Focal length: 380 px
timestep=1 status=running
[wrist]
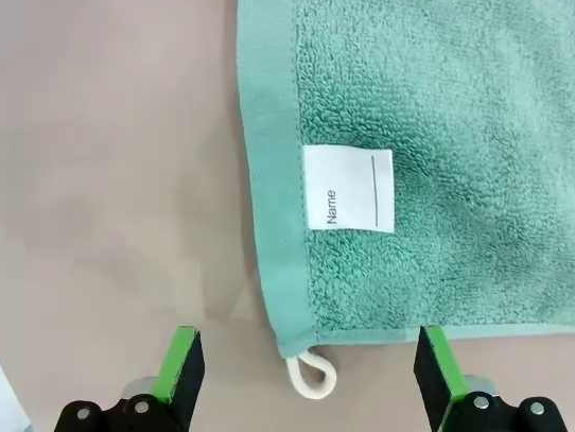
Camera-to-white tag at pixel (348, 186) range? Approximately 0.133 meters.
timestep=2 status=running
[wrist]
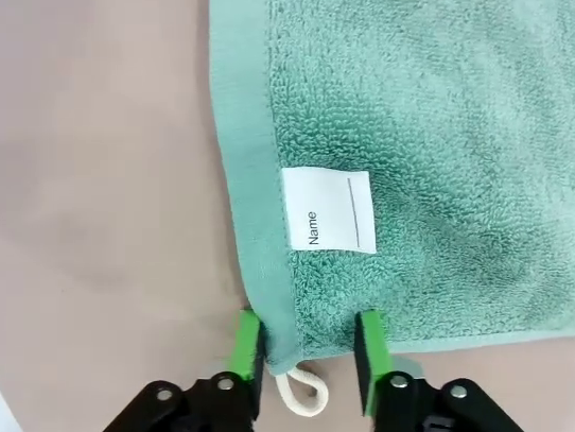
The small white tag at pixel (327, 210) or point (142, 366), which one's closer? The small white tag at pixel (327, 210).
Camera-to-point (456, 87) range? Approximately 0.117 meters.
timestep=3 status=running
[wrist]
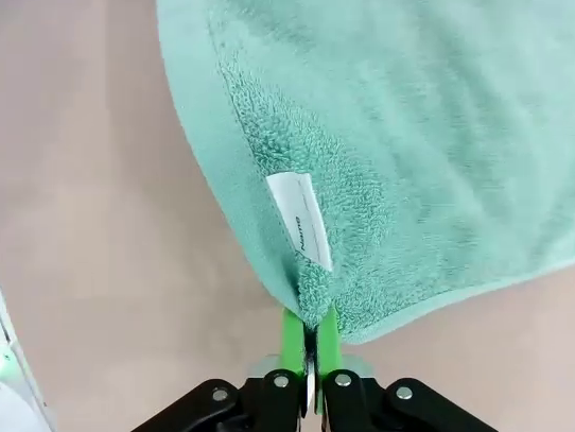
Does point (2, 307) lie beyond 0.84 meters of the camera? No.
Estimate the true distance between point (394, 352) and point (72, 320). Approximately 0.207 meters.
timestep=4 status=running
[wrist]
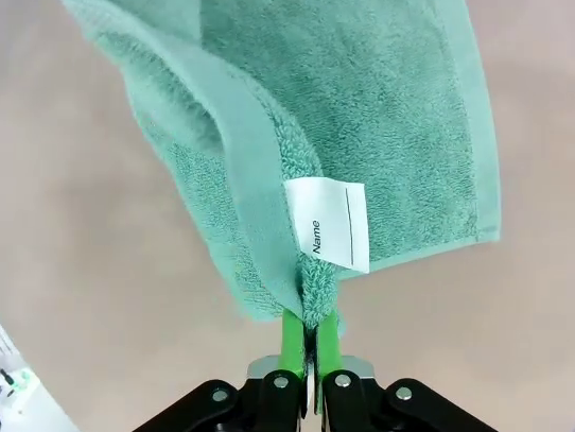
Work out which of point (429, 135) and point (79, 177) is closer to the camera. Point (429, 135).
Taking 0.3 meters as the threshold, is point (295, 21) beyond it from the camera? No.
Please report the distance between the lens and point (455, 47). Approximately 0.189 meters.
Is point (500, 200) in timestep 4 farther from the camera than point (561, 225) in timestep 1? Yes.
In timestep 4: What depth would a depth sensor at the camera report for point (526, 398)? Approximately 0.290 meters.
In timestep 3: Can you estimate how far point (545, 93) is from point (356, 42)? Approximately 0.113 meters.
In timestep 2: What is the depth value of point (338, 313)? Approximately 0.142 meters.
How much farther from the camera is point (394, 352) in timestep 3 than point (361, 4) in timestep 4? 0.045 meters.
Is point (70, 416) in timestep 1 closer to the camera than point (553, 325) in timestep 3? Yes.
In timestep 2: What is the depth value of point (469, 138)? Approximately 0.122 meters.
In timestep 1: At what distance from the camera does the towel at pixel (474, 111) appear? Approximately 0.123 meters.
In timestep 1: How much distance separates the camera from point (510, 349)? Approximately 0.160 meters.
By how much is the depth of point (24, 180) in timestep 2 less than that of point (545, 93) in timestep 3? 0.042 meters.
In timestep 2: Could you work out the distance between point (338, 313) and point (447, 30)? Approximately 0.110 meters.
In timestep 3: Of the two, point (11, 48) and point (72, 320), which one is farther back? Point (72, 320).
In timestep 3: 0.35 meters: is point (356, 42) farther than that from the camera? No.
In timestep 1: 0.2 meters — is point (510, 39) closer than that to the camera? Yes.
